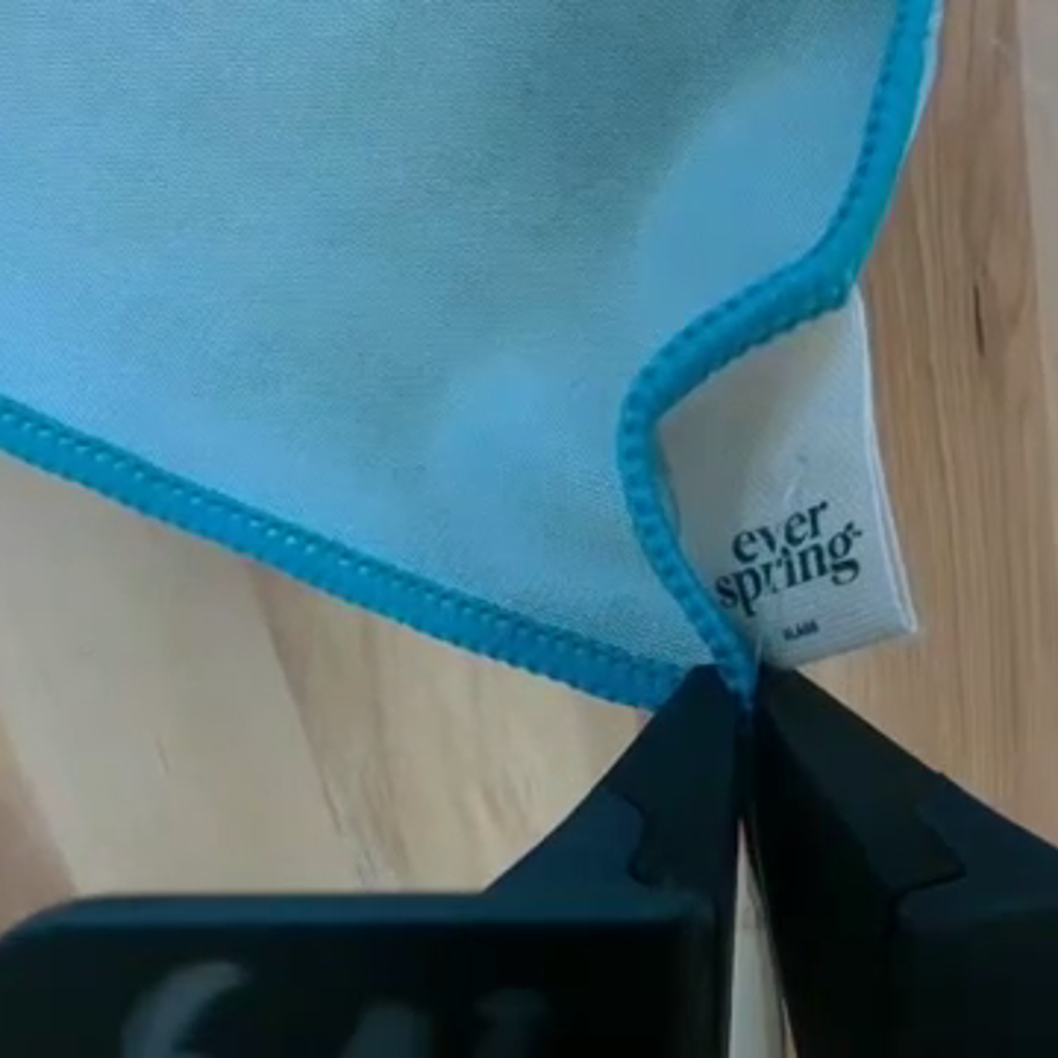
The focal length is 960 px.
Input: Looking at the picture, what's the actual width of the white tag @ (794, 545)?
Output: about 1.0 in
Input: If you measured the white tag @ (794, 545) with a tape, what would you get along its longest side?
Output: about 1.5 in
Input: The white tag @ (794, 545) and the light blue towel @ (286, 265): which is further from the camera?
Output: the light blue towel
